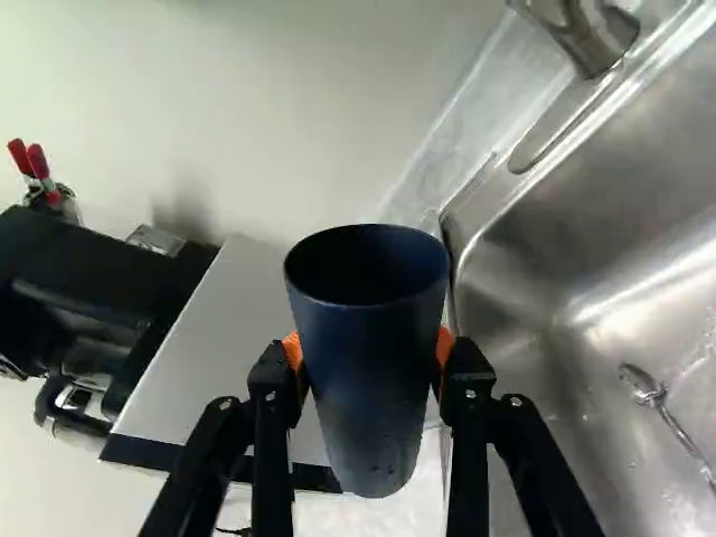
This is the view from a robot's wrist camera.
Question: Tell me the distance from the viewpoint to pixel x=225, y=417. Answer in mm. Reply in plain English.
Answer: Relative to the camera, pixel x=225, y=417 sits at a depth of 113 millimetres.

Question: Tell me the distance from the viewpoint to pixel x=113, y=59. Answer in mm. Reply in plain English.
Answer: Relative to the camera, pixel x=113, y=59 sits at a depth of 370 millimetres.

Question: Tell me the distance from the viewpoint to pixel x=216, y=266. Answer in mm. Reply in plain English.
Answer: Relative to the camera, pixel x=216, y=266 sits at a depth of 452 millimetres.

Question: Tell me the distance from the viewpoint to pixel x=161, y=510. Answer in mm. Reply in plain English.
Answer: Relative to the camera, pixel x=161, y=510 sits at a depth of 81 millimetres.

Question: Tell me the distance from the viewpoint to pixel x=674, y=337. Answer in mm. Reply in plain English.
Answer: Relative to the camera, pixel x=674, y=337 sits at a depth of 292 millimetres.

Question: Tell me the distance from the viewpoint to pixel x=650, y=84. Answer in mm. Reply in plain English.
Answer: Relative to the camera, pixel x=650, y=84 sits at a depth of 220 millimetres.

